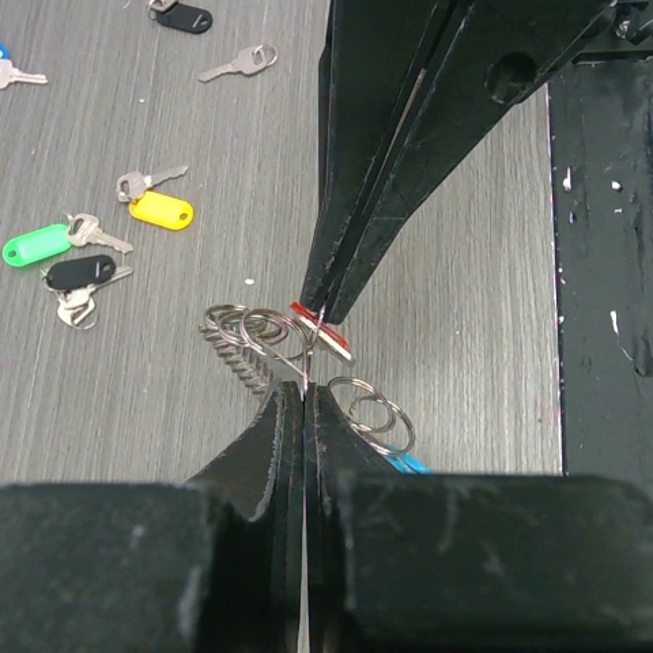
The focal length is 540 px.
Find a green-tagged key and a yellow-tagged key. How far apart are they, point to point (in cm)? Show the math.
Green-tagged key: at (30, 248), depth ≈ 36.5 cm
Yellow-tagged key: at (166, 211), depth ≈ 36.2 cm
Offset in the image plane ≈ 9.8 cm
Depth offset = 36.5 − 36.2 = 0.3 cm
Distance = √(offset in the image plane² + depth offset²) = √(9.8² + 0.3²) = 9.8 cm
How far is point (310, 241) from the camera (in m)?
0.35
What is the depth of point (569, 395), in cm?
30.1
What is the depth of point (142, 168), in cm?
38.0
